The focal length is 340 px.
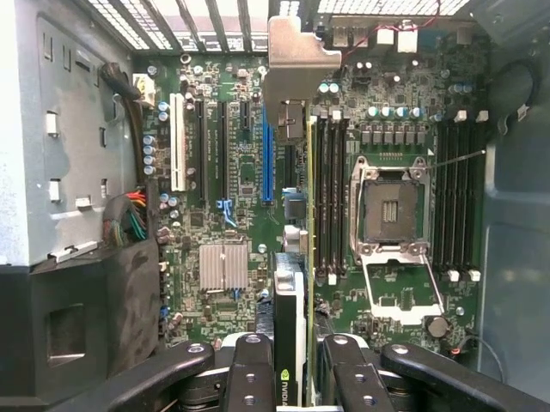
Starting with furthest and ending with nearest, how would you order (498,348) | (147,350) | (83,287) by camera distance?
(498,348)
(147,350)
(83,287)

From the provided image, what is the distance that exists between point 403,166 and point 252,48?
0.175 m

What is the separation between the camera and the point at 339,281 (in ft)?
1.068

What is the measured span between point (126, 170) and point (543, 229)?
0.340 meters

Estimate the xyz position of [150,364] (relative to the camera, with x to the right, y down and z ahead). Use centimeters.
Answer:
(-3.3, 4.1, 8.9)

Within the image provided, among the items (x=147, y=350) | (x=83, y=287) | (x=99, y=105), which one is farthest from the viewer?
(x=147, y=350)

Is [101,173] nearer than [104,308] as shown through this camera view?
No

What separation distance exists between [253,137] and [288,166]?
0.138ft

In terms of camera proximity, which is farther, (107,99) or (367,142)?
(367,142)

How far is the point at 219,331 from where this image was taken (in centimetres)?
32.8

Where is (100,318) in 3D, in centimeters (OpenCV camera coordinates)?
(-10.5, 6.6, 20.4)

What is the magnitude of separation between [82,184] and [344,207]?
216 mm

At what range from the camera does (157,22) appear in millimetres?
245

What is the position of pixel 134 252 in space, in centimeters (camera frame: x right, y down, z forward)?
(-10.3, 3.2, 24.9)

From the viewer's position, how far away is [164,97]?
1.013 ft

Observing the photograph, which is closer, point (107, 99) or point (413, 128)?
point (107, 99)

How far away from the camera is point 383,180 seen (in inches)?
12.50

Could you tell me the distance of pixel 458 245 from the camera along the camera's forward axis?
32.2 centimetres

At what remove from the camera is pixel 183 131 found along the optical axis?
12.06 inches

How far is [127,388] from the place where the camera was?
7.8 centimetres

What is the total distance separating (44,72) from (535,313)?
0.376 m

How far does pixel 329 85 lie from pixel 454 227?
0.591 feet

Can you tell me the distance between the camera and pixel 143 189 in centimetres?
29.3
